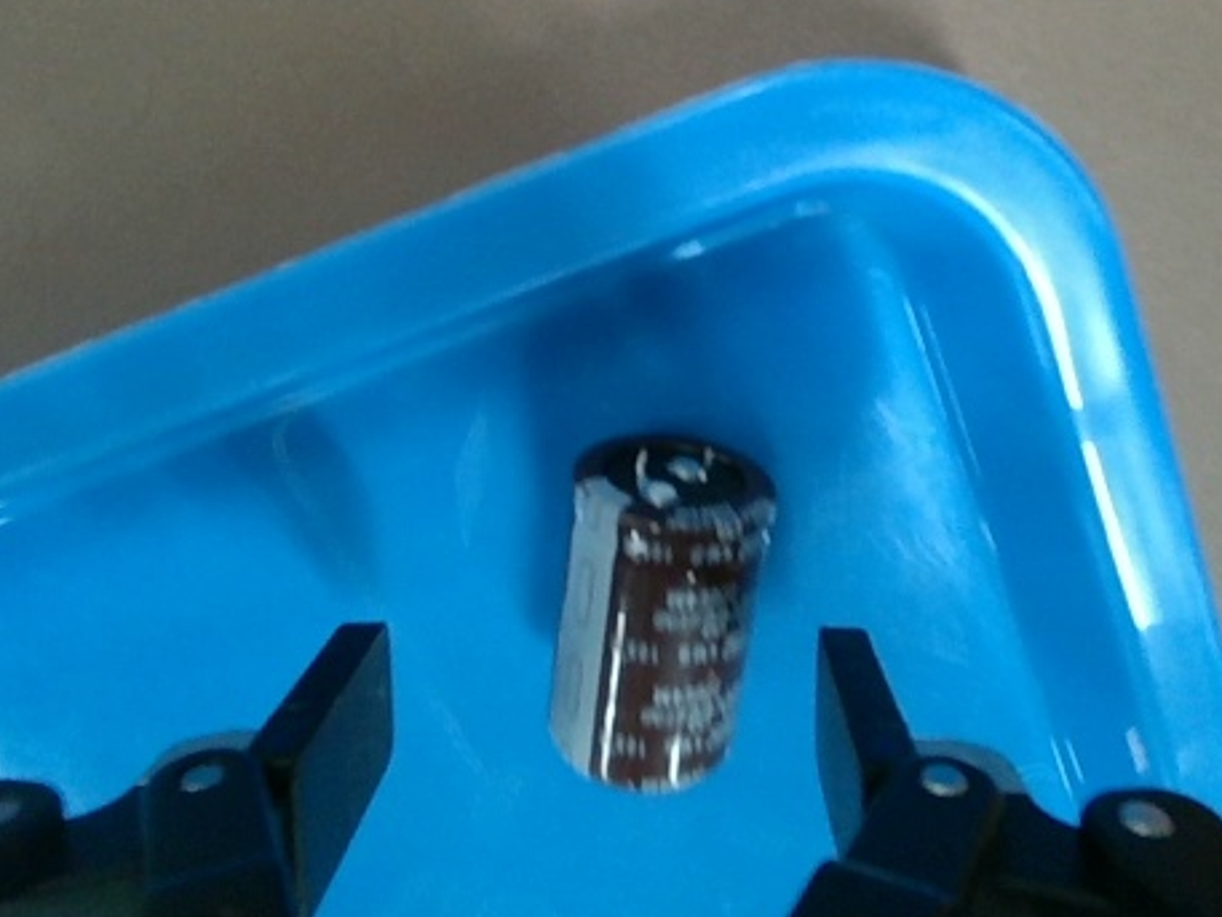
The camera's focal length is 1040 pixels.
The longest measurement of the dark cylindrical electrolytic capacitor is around 5.3 cm.
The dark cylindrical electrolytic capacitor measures 2.7 cm across.
